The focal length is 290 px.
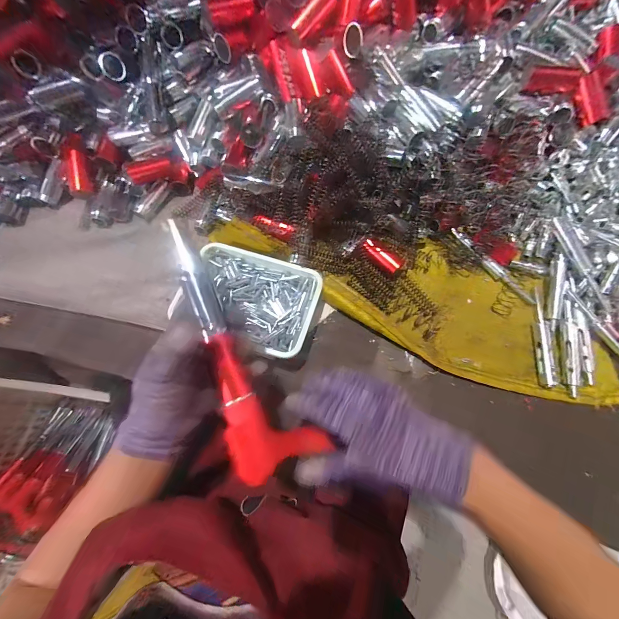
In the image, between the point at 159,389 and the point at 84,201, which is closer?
the point at 159,389

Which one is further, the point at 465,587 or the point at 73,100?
the point at 465,587

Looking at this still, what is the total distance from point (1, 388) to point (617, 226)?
1.221 m

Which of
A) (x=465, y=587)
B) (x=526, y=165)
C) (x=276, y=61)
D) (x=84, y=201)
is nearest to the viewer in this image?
(x=276, y=61)

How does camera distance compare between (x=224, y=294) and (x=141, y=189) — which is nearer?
(x=224, y=294)

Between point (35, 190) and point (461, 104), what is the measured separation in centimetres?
63.1

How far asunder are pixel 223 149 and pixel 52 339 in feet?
1.145

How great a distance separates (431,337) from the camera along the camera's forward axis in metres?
0.395

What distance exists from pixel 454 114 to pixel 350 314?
29.3 centimetres

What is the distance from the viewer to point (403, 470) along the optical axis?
220 mm

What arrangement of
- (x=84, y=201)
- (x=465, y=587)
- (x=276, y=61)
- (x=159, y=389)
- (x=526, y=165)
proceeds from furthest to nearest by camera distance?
(x=465, y=587) → (x=84, y=201) → (x=526, y=165) → (x=276, y=61) → (x=159, y=389)

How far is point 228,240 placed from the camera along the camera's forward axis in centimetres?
38.8

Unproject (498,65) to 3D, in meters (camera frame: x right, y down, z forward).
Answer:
(0.240, -0.310, 0.363)

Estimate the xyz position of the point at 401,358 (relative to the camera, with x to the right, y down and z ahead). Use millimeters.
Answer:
(125, 66, 388)

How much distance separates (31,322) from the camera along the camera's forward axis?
0.384m

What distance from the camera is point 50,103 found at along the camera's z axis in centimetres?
40.0

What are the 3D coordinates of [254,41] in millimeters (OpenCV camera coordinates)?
(-75, -364, 389)

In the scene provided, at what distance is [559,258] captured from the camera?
0.407 metres

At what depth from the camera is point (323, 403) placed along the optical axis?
24.0 centimetres

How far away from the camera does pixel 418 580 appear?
0.758 m

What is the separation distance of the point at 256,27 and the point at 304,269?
1.068 feet

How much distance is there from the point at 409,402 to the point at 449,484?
0.063 metres

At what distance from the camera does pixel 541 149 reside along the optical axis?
0.386 meters
